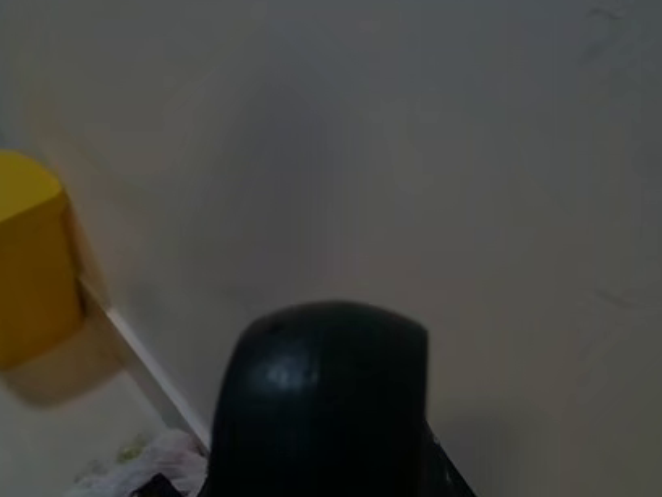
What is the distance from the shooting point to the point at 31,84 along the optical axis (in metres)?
0.85

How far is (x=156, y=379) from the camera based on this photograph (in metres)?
0.82

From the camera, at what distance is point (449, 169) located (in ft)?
1.01

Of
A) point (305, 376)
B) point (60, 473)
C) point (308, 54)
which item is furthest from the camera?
point (60, 473)

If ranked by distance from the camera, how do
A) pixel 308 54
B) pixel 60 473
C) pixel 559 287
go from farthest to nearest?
pixel 60 473
pixel 308 54
pixel 559 287

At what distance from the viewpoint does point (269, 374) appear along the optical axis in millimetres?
63

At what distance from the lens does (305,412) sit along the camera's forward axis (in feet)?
0.20

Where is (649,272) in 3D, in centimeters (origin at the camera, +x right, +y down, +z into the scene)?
(11.3, 0.9, 24.6)

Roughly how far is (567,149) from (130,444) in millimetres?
768

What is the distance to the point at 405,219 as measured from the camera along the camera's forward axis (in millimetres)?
341

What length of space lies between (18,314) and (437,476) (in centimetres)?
94.8

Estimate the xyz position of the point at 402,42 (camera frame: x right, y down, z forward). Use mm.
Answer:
(31, -91, 305)

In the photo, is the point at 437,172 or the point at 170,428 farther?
the point at 170,428

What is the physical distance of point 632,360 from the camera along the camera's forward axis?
26.2cm

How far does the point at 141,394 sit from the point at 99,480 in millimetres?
171

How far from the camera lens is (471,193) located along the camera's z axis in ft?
0.99

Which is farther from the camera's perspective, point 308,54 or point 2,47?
point 2,47

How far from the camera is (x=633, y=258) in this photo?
0.25 m

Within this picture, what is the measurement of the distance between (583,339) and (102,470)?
730 millimetres

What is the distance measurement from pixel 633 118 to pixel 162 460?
696 mm

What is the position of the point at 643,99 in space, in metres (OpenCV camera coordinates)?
(0.101, -0.048, 0.229)

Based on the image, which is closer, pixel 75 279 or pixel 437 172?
pixel 437 172

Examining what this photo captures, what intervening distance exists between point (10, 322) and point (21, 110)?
30.6cm
